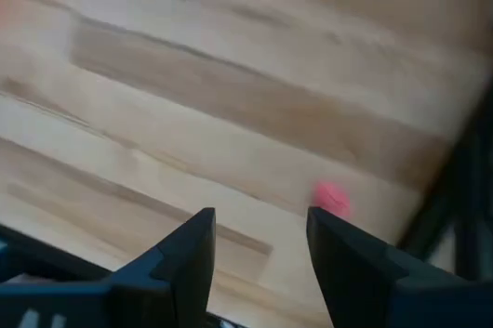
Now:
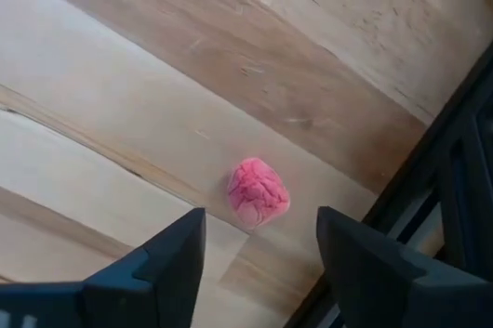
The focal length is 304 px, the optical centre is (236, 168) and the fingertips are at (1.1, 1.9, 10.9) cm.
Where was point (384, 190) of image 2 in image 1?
[424, 189]
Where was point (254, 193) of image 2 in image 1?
[326, 203]
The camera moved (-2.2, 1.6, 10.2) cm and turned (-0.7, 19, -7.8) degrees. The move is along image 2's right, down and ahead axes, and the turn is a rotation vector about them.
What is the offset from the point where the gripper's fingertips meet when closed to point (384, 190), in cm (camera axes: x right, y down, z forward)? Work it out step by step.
In image 1: (424, 189)
Lens distortion: small
Corrected for the turn = (424, 189) rotated by (0.7, -19, 7.8) degrees = (301, 199)
Disparity in x = 301 - 384 = -83 px
Pixels from centre = 301 - 236 = 65 px
Depth = (focal length · move right - pixels from centre · move ahead) / disparity = (304 · (-2.2) - 65 · 10.2) / (-83) = (-668.8 - 663) / (-83) = -1331.8 / (-83) = 16.0 cm
Right of the camera = (x - centre x) · depth / focal length = (384 - 236) · 16.0 / 304 = 7.8 cm
Down from the camera = (y - centre y) · depth / focal length = (190 - 168) · 16.0 / 304 = 1.2 cm
From the fingertips = (right, down, depth) - fingertips = (7.8, 1.2, 16.0) - (1.1, 1.9, 10.9) = (6.7, -0.7, 5.1) cm
If I closed now, would that point be between the fingertips? no
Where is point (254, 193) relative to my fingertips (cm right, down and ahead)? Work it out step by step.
In image 1: (326, 203)
Lens distortion: small
Corrected for the turn = (326, 203) rotated by (0.7, -19, 7.8) degrees = (218, 203)
Disparity in x = 218 - 254 = -36 px
Pixels from centre = 218 - 236 = -18 px
Depth = (focal length · move right - pixels from centre · move ahead) / disparity = (304 · (-2.2) - (-18) · 10.2) / (-36) = (-668.8 - (-183.6)) / (-36) = -485.2 / (-36) = 13.5 cm
Right of the camera = (x - centre x) · depth / focal length = (254 - 236) · 13.5 / 304 = 0.8 cm
Down from the camera = (y - centre y) · depth / focal length = (193 - 168) · 13.5 / 304 = 1.1 cm
From the fingertips = (right, down, depth) - fingertips = (0.8, 1.1, 13.5) - (1.1, 1.9, 10.9) = (-0.3, -0.8, 2.6) cm
If I closed now, would that point be between the fingertips? no
